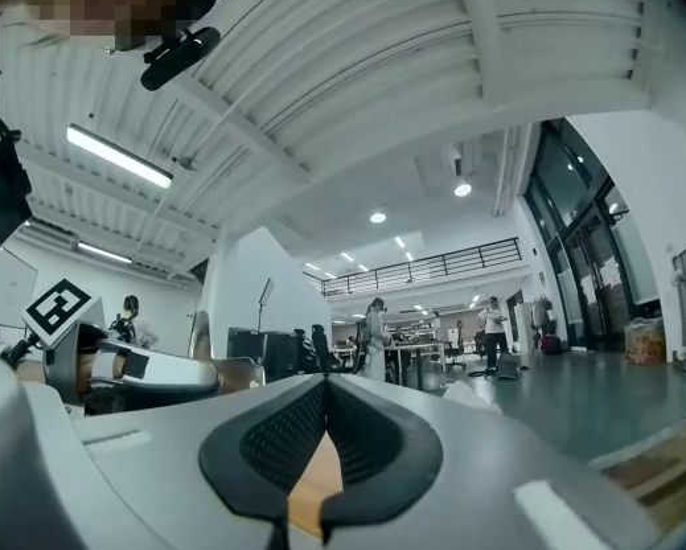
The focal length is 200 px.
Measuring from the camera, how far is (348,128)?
1.505 meters

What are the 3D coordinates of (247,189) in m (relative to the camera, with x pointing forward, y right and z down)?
(2.108, -1.113, -1.019)

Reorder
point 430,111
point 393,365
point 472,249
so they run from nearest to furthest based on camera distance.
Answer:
point 430,111, point 393,365, point 472,249

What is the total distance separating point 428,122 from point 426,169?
13.740ft

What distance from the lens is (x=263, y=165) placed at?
5.942ft

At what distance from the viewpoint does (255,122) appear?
1.352 metres

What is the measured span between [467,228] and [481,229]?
0.493 m

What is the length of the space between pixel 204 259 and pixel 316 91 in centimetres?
341.8

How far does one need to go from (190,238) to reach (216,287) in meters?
1.482

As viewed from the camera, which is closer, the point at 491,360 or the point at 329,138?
the point at 329,138

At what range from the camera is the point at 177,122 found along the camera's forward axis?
114.4cm

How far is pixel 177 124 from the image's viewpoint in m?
1.165

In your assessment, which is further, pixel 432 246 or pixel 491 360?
pixel 432 246

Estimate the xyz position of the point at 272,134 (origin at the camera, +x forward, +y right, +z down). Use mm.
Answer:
(1489, -597, -1250)

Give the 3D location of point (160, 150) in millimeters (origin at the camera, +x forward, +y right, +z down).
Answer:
(1336, -1787, -1268)

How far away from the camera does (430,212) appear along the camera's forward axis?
21.460 feet

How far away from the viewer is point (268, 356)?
10.209 feet

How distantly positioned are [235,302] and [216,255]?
79.5cm

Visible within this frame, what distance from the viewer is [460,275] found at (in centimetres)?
592.4

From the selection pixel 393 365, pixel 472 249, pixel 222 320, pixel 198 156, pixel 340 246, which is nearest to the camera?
pixel 198 156

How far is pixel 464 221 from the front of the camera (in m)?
6.360

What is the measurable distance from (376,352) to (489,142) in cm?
530.6

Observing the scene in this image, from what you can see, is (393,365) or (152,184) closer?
(152,184)
